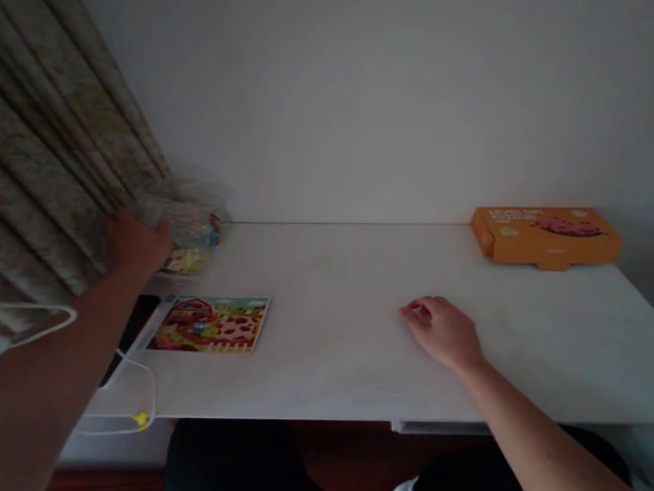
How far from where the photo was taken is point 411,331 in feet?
1.50

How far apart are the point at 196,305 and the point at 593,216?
74.5 centimetres

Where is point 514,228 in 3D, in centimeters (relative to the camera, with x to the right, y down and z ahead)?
(34.5, -4.1, 57.5)

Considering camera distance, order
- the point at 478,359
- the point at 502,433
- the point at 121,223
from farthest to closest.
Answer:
the point at 121,223
the point at 478,359
the point at 502,433

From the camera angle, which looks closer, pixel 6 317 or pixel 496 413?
pixel 496 413

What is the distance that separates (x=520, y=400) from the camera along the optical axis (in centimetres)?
34.0

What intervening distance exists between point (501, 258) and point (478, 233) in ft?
0.31

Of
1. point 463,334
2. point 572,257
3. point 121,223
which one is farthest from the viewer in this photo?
point 572,257

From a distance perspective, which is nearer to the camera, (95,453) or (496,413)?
(496,413)

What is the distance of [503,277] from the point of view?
1.835ft

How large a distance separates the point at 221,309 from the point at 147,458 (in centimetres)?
31.5

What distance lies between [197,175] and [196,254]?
0.20m

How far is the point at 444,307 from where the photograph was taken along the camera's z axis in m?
0.47

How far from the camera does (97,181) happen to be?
0.53 metres

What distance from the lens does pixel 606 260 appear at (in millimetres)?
558

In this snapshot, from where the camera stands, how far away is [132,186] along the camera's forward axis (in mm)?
583

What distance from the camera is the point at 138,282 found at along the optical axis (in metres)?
0.42

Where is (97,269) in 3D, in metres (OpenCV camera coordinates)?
(-0.359, 0.049, 0.536)

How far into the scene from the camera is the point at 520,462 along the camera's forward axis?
0.30 metres

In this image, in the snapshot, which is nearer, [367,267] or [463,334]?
[463,334]

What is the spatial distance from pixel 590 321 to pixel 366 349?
349mm

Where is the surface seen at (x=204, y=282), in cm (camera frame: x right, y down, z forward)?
(-21.6, 8.6, 59.3)

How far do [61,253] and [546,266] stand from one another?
75.9cm
